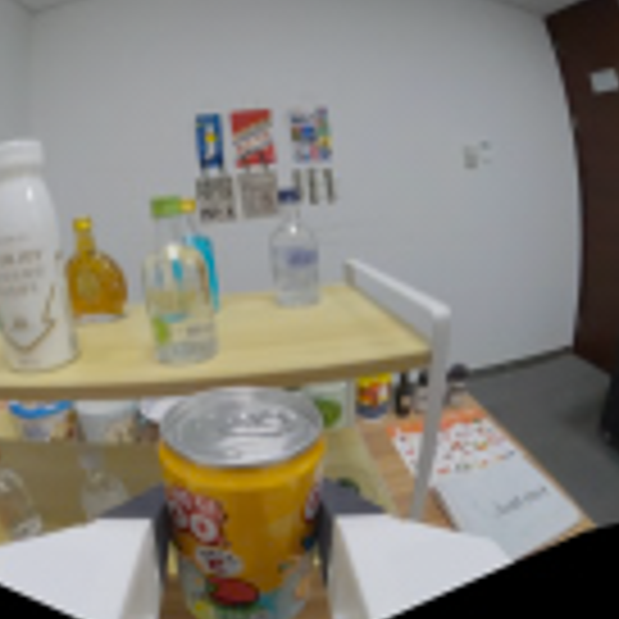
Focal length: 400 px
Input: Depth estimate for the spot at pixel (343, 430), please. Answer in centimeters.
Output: The camera is 44.7 centimeters from the spot at pixel (343, 430).
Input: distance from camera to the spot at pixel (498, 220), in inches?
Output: 87.9 inches.
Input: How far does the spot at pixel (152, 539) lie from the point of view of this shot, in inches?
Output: The spot at pixel (152, 539) sits about 3.5 inches away.
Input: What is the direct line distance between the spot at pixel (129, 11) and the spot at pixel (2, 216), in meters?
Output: Straight line: 2.239 meters.
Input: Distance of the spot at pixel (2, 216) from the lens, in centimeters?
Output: Roughly 17.5 centimeters.
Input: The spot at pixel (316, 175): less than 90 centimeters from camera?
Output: No
